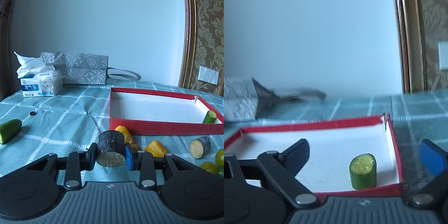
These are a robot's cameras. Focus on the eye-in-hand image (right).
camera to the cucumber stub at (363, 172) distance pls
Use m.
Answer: 0.22 meters
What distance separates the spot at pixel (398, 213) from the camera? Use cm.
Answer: 5 centimeters
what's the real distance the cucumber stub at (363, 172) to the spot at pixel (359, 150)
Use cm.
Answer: 10 centimeters
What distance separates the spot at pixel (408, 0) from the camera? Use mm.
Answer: 521 millimeters
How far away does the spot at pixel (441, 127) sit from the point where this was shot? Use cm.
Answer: 34 centimeters
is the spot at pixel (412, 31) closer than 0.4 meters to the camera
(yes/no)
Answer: no
